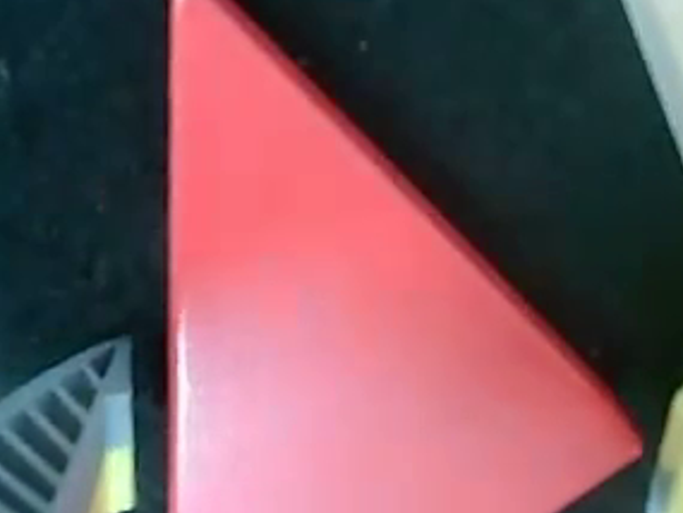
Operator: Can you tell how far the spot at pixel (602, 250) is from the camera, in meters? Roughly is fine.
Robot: 0.12 m
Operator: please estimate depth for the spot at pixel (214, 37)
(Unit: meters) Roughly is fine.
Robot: 0.10 m
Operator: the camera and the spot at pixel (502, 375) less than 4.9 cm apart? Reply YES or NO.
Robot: NO
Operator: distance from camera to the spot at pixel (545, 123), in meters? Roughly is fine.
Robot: 0.11 m
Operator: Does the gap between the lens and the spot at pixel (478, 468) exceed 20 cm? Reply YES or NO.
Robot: NO
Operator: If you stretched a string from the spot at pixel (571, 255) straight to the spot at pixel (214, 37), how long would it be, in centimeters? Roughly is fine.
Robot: 4 cm
